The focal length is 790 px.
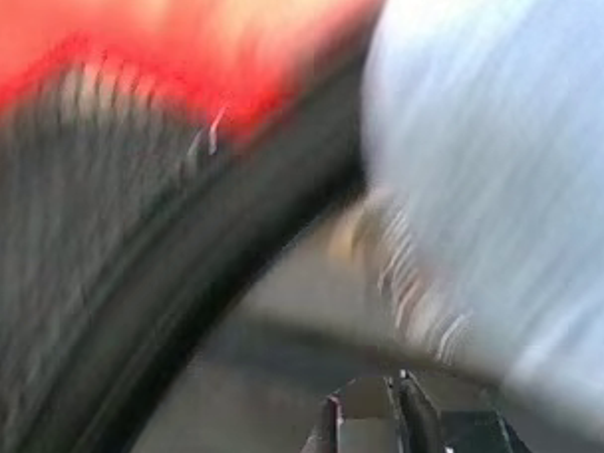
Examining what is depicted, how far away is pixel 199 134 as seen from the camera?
14.7 cm

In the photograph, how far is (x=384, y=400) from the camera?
0.289 feet

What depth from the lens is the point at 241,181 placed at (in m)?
0.141

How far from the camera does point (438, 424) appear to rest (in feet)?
0.266

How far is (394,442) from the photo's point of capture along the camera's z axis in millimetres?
80

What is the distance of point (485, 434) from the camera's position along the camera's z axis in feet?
0.259
